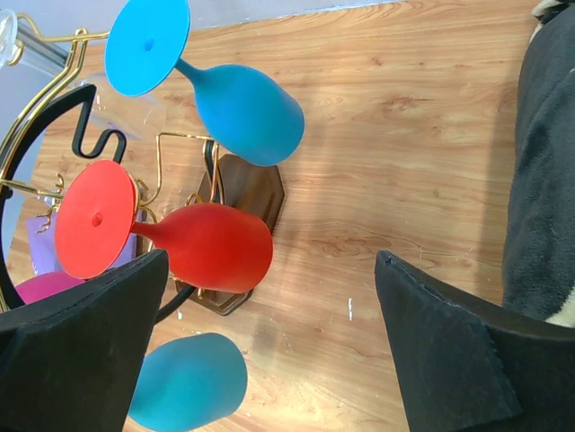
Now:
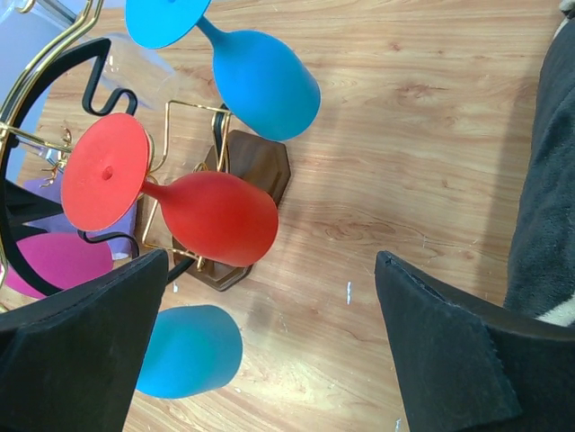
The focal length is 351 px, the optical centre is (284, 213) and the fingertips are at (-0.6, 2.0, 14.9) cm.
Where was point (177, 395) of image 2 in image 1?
[187, 428]
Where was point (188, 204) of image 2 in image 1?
[180, 239]
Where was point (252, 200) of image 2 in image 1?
[244, 227]
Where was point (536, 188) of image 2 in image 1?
[521, 198]
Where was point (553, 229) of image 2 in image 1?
[539, 239]
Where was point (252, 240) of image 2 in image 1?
[247, 266]
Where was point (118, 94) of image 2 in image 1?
[107, 135]
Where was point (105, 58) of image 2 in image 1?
[92, 101]
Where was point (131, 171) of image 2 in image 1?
[120, 216]
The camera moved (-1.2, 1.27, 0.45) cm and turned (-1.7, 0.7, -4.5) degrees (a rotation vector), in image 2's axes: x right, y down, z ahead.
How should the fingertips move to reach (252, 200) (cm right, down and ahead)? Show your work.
In image 1: (244, 227)
Lens distortion: small
Corrected for the turn = (244, 227) rotated by (1.7, -0.7, 4.5) degrees = (239, 213)
Parallax in x = 239 - 252 = -13 px
Pixels from centre = 239 - 284 = -45 px
Depth = (focal length * move right - pixels from centre * move ahead) / parallax = (351 * (-1.2) - (-45) * 0.45) / (-13) = (-421.2 - (-20.25)) / (-13) = -400.95 / (-13) = 30.8 cm
Right of the camera = (x - centre x) * depth / focal length = (252 - 284) * 30.8 / 351 = -2.8 cm
Down from the camera = (y - centre y) * depth / focal length = (200 - 213) * 30.8 / 351 = -1.1 cm
Offset = (right, down, depth) - fingertips = (-2.8, -1.1, 30.8) - (-0.6, 2.0, 14.9) = (-2.2, -3.1, 15.9) cm
Between the fingers? no
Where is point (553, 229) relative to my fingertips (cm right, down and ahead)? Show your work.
In image 1: (539, 239)
Lens distortion: small
Corrected for the turn = (539, 239) rotated by (1.7, -0.7, 4.5) degrees = (529, 248)
Parallax in x = 529 - 553 = -24 px
Pixels from centre = 529 - 284 = 245 px
Depth = (focal length * move right - pixels from centre * move ahead) / parallax = (351 * (-1.2) - 245 * 0.45) / (-24) = (-421.2 - 110.25) / (-24) = -531.45 / (-24) = 22.1 cm
Right of the camera ~ 17.2 cm
Down from the camera ~ 1.0 cm
Offset = (right, down, depth) - fingertips = (17.2, 1.0, 22.1) - (-0.6, 2.0, 14.9) = (17.8, -1.0, 7.2) cm
Between the fingers? no
